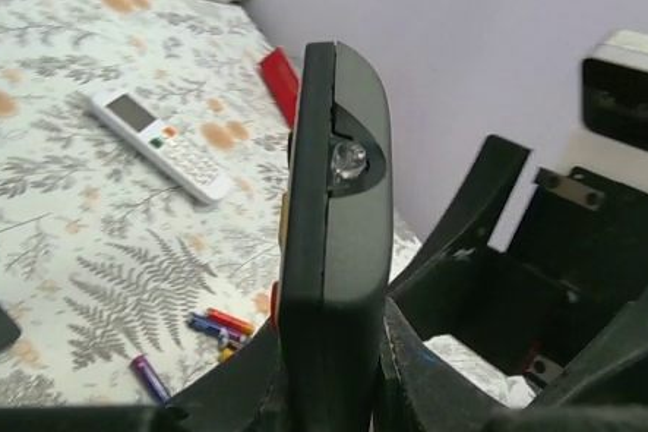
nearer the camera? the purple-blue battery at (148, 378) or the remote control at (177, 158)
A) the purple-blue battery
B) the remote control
A) the purple-blue battery
